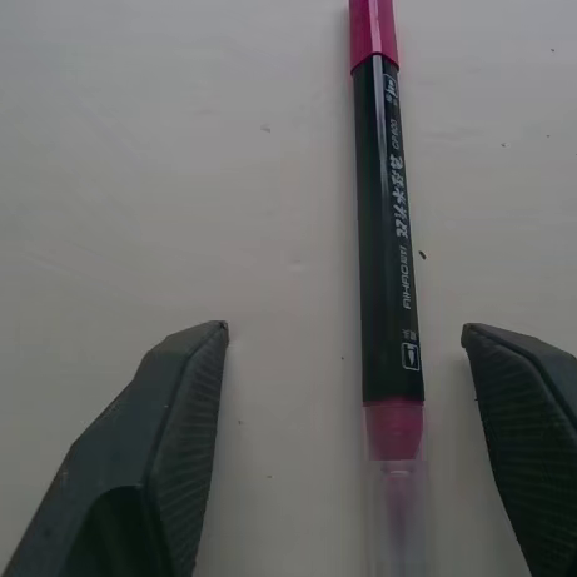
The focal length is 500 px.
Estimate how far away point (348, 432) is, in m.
0.102
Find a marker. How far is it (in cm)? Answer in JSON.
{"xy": [387, 252], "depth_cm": 10.5}
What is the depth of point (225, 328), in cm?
10.3
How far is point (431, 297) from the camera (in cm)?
11.1
